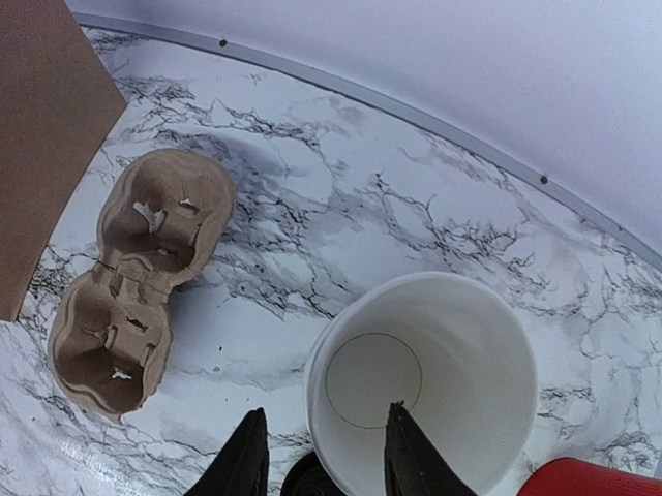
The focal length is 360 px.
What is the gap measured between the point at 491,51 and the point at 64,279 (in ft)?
1.420

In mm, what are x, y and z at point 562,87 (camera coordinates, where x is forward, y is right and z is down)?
(242, 209, -138)

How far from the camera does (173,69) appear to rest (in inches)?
13.66

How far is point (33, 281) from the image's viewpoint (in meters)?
0.268

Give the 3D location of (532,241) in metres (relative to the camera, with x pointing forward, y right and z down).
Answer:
(0.309, 0.205, -0.004)

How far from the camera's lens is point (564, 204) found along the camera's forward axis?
12.71 inches

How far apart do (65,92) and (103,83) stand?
0.047 meters

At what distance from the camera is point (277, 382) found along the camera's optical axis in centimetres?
26.0

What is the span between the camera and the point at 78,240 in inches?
11.15

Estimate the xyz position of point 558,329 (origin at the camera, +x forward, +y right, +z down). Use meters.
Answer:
(0.284, 0.224, 0.080)

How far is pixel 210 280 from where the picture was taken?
28.1cm

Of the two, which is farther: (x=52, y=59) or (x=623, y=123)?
(x=623, y=123)

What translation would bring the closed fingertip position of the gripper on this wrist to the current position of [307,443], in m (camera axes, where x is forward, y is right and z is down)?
(0.153, -0.013, 0.101)

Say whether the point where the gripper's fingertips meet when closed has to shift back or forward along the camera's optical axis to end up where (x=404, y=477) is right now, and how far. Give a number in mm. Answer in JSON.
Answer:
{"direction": "back", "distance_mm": 23}

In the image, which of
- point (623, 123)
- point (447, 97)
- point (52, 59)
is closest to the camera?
point (52, 59)

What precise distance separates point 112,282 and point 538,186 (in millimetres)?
407

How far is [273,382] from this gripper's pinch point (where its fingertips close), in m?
0.180

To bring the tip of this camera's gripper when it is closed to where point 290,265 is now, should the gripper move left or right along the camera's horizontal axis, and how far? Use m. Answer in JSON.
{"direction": "left", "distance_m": 0.028}

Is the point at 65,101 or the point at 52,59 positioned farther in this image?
the point at 65,101

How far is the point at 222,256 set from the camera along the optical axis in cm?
28.8

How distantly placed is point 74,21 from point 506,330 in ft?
1.211

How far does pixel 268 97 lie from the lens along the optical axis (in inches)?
13.32

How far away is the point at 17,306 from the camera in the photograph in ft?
0.835

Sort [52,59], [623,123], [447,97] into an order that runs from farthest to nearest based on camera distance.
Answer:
1. [447,97]
2. [623,123]
3. [52,59]

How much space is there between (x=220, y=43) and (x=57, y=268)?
1.004ft

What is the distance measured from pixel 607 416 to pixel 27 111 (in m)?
0.612

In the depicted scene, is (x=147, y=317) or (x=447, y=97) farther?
(x=447, y=97)
